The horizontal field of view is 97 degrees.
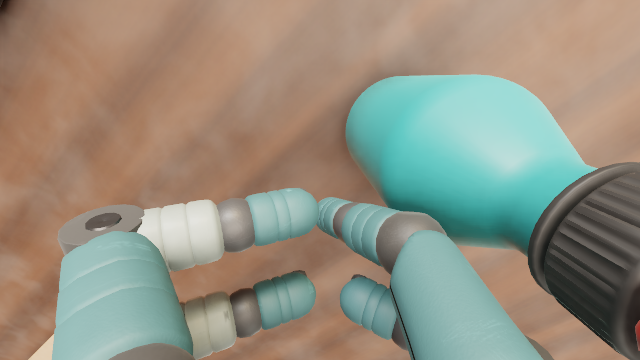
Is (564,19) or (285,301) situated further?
(564,19)

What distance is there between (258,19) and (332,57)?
41 millimetres

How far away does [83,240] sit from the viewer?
0.208 ft

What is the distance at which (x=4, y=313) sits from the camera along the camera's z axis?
0.26 metres

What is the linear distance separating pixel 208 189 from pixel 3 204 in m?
0.15

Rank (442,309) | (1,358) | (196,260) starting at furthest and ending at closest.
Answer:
(1,358), (196,260), (442,309)

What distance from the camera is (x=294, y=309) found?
0.332ft

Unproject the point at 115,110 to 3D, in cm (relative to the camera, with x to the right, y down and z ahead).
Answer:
(-12.0, -4.1, 16.9)

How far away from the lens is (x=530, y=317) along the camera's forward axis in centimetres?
21.9

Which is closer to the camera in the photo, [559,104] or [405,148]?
[405,148]

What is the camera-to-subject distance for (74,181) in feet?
0.63

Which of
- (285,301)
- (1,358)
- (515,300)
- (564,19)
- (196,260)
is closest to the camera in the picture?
(196,260)

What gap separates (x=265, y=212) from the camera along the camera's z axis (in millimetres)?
82

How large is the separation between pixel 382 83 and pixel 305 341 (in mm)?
220

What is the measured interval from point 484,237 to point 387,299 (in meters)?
0.04

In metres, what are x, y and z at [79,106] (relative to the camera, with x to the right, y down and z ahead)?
(-0.142, -0.043, 0.169)

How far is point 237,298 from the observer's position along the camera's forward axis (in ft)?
0.32

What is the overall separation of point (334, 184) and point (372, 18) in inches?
3.66

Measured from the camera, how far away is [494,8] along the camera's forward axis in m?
0.14

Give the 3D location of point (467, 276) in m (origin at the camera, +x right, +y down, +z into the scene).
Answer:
(0.029, 0.019, 0.056)

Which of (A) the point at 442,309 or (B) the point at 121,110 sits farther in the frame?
(B) the point at 121,110

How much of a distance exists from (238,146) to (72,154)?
109mm

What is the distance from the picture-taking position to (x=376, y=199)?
0.602 ft
